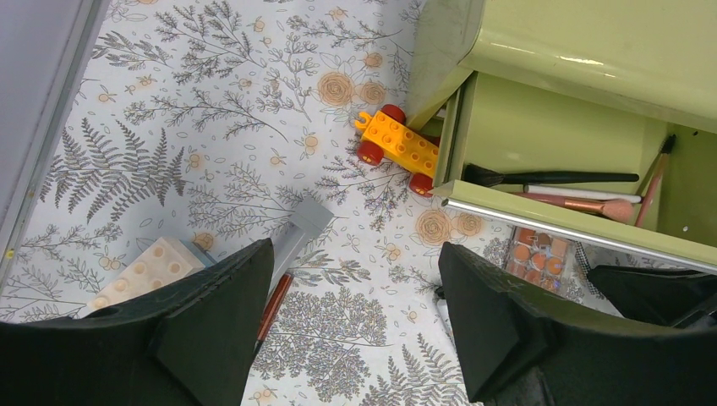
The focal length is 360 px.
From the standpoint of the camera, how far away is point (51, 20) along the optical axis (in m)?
0.36

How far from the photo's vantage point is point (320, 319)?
1.161ft

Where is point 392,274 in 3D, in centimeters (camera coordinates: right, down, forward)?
(3.3, 6.9, 37.2)

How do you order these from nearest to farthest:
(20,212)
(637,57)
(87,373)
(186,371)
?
(87,373)
(186,371)
(637,57)
(20,212)

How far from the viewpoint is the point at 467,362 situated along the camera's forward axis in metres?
0.11

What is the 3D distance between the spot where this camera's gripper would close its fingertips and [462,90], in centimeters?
19.4

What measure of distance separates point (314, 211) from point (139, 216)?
6.62 inches

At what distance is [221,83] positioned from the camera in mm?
374

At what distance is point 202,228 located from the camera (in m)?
0.35

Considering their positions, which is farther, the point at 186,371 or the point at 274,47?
the point at 274,47

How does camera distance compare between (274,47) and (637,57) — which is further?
(274,47)

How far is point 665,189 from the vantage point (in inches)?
13.61

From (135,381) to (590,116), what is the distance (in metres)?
0.40

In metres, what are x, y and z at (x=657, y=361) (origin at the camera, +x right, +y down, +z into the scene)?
(0.039, 0.020, 0.047)

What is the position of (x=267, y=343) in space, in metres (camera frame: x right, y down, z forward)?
(-0.088, 0.130, 0.343)

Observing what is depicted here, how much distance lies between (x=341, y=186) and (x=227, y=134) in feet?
0.42

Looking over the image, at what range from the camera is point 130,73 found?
36.1 cm

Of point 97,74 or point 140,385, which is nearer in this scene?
point 140,385

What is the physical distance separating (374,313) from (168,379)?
30.8 centimetres

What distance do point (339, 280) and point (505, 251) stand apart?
0.600ft

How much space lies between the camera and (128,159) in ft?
1.14

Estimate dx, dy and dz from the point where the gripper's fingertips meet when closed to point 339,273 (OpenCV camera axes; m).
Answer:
(-0.019, 0.048, 0.214)

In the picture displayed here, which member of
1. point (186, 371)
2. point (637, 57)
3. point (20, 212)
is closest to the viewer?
point (186, 371)

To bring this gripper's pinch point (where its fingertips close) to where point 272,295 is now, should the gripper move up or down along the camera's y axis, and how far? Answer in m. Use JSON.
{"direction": "down", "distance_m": 0.065}

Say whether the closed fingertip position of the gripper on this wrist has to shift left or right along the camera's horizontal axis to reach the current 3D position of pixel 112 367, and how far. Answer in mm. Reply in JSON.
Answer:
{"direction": "left", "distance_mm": 35}

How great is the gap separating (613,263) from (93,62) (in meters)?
0.60

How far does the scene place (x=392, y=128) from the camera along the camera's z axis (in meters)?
0.36
